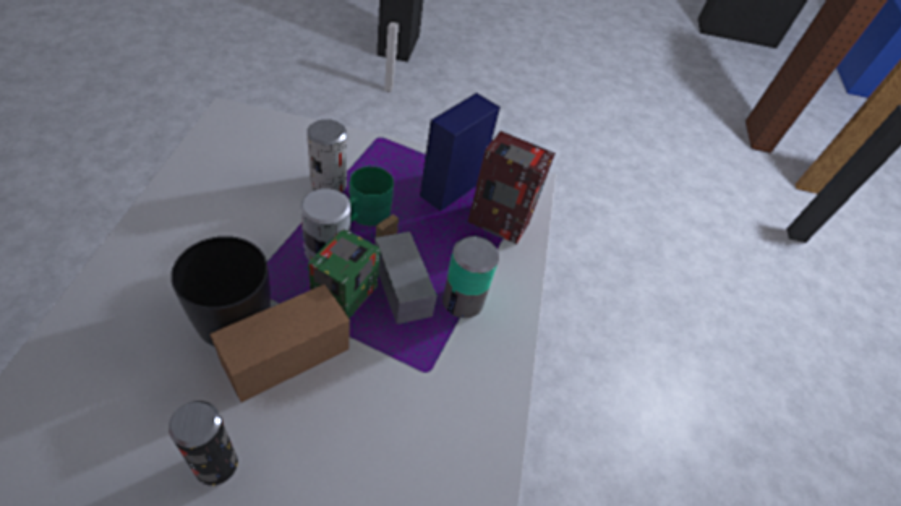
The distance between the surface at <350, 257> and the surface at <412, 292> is 10 centimeters.
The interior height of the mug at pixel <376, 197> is 7 centimeters.
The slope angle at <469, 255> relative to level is 1 degree.
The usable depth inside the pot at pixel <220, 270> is 11 centimeters.
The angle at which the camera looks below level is 48 degrees.
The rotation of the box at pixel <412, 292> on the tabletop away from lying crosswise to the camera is 70 degrees.
